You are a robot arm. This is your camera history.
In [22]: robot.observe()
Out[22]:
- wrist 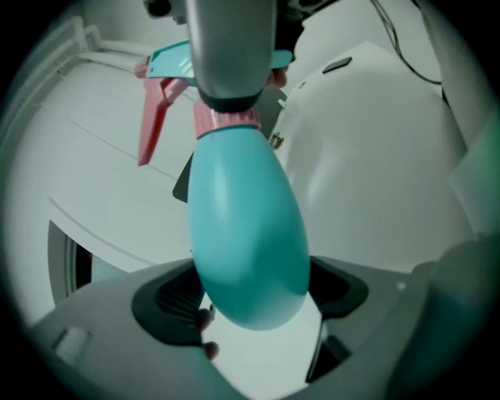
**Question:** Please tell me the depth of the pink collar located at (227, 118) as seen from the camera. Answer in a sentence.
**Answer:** The camera is 45 mm from the pink collar located at (227, 118).

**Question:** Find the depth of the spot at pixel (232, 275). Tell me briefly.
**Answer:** Looks like 46 mm.

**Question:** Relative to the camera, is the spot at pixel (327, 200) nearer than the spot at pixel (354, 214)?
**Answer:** No

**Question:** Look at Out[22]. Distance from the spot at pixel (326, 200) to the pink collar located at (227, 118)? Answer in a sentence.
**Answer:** The distance is about 207 mm.

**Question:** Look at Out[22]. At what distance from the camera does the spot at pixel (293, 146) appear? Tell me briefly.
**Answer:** Looks like 342 mm.

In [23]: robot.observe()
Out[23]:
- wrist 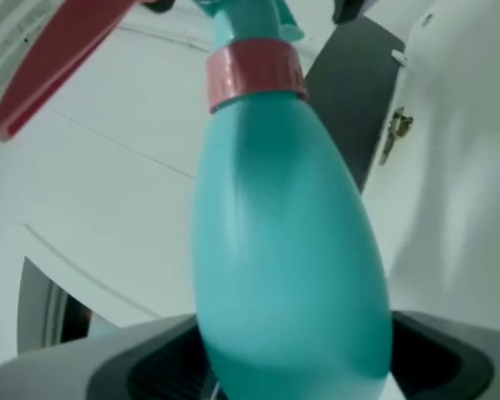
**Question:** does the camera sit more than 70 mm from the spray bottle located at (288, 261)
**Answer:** No

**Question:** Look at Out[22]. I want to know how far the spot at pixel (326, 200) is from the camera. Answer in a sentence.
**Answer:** The spot at pixel (326, 200) sits about 190 mm away.

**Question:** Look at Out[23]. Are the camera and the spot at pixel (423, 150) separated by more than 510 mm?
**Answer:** No

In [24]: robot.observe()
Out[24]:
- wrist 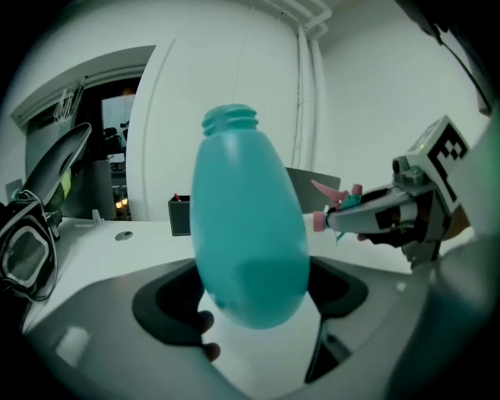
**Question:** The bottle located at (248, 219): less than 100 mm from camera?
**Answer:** Yes

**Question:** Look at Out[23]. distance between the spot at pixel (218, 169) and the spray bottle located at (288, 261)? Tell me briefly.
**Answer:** Around 30 mm, point to point.

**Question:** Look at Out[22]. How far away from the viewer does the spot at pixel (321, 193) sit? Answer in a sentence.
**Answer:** It's roughly 203 mm from the lens.

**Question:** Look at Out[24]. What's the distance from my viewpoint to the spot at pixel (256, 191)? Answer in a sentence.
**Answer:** It's roughly 49 mm from the lens.

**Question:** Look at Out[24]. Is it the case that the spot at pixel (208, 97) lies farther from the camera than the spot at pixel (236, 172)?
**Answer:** Yes

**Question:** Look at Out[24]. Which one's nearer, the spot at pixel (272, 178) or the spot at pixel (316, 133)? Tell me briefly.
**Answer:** Looks like the spot at pixel (272, 178).

